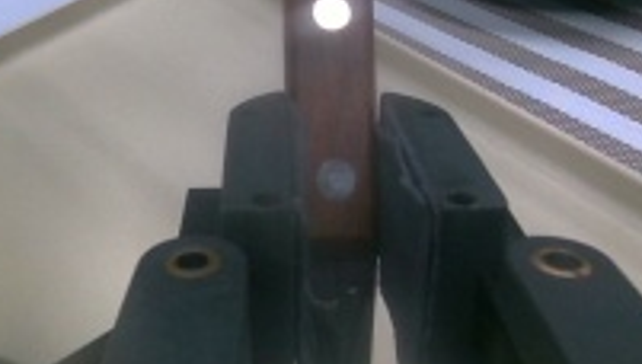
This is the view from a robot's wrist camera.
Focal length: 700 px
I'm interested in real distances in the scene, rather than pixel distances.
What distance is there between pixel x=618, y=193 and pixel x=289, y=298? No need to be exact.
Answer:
6 inches.
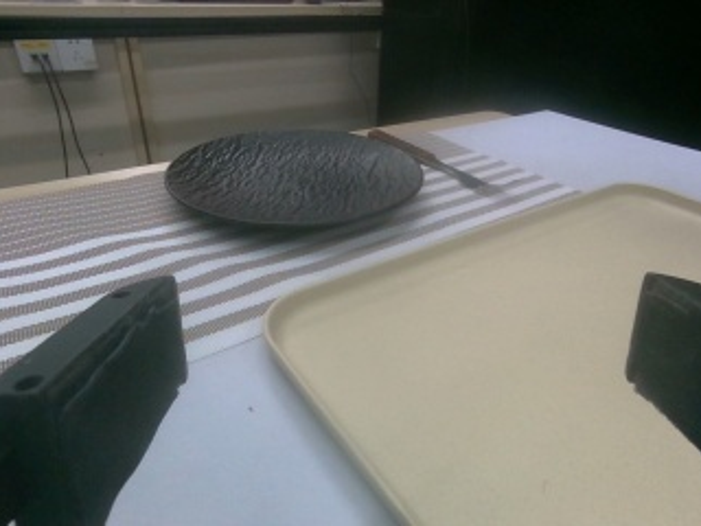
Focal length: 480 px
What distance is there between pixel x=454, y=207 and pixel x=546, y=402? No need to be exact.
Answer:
8 inches.
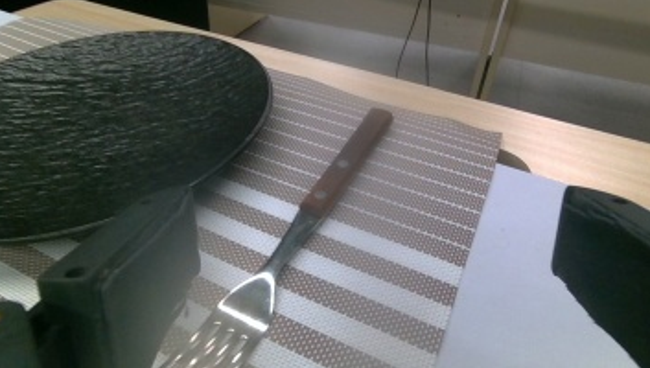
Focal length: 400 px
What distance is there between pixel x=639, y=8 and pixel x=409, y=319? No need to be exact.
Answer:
51 inches.
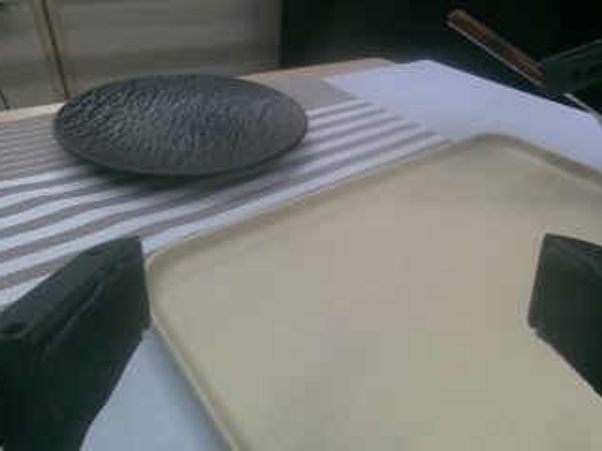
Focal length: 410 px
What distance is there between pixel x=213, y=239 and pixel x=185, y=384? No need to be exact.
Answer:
4 inches.
